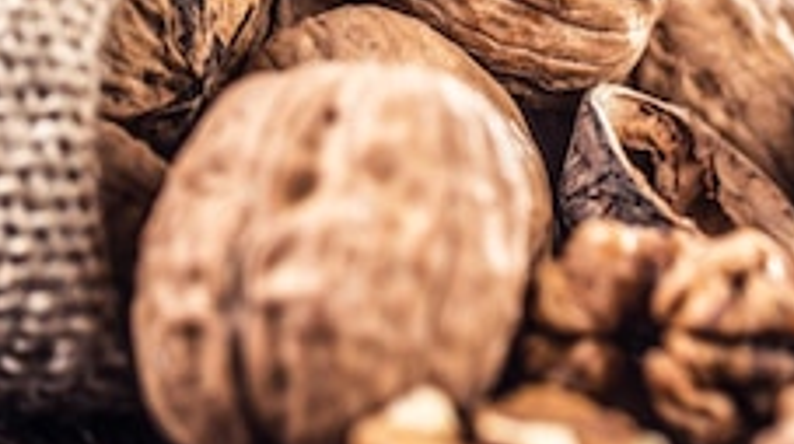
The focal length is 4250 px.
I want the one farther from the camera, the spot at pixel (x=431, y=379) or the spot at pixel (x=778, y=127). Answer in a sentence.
I'd go with the spot at pixel (x=778, y=127).
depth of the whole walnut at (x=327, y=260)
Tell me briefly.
Maybe 353 mm.
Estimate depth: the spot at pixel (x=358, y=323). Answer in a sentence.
That's 352 mm.
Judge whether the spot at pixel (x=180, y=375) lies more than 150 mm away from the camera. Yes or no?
Yes
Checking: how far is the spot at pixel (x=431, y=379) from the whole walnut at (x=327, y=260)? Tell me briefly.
roughly 14 mm
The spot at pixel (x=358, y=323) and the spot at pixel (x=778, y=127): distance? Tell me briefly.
About 75 mm apart.
